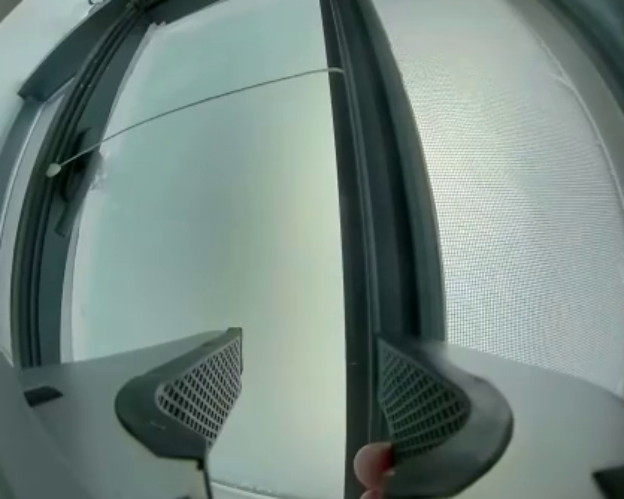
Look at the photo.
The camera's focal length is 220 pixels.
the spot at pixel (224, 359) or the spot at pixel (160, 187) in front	the spot at pixel (224, 359)
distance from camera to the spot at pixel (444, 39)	19.8 cm
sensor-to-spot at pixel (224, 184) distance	21.1 cm
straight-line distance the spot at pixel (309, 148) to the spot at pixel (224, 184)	9.3 cm
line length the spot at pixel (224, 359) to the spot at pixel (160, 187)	22.3 cm
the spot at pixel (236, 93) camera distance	22.8 cm
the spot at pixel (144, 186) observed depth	23.0 cm
